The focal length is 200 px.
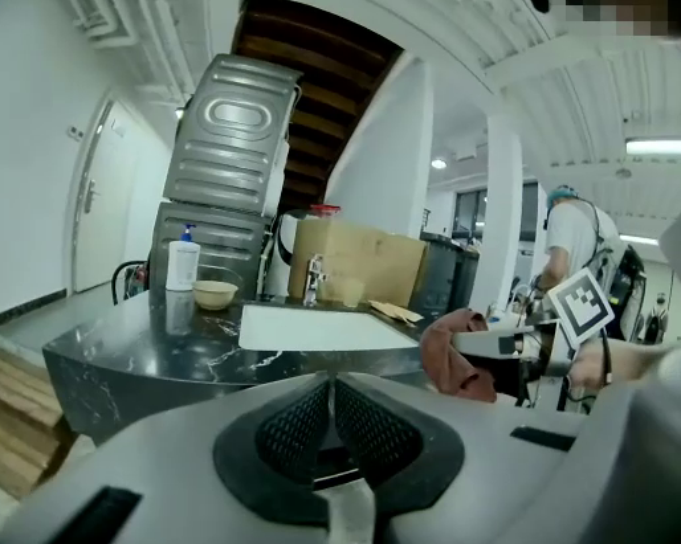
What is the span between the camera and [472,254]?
1.684 metres

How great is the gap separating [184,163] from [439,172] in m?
4.676

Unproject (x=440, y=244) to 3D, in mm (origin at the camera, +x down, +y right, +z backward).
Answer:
(-213, 755, -1432)

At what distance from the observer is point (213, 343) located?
27.9 centimetres

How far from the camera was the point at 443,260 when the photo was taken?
1498 millimetres

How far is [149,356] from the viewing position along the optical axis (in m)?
0.187

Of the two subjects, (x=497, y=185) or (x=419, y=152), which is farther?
(x=497, y=185)

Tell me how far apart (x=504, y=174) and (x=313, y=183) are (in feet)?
6.841

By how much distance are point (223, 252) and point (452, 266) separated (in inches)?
65.23

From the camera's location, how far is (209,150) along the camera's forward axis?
0.722 metres

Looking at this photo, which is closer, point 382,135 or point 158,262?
point 158,262

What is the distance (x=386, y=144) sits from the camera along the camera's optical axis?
1.495 m

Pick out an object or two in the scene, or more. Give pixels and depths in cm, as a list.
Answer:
- bowl [213,294]: 40.7 cm

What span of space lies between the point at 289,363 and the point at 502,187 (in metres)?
1.998

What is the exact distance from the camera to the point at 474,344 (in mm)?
208

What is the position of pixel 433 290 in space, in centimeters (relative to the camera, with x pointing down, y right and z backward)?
(14.1, 73.0, -149.0)

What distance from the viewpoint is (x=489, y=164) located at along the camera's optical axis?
1.476 meters

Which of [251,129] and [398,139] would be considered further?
[398,139]
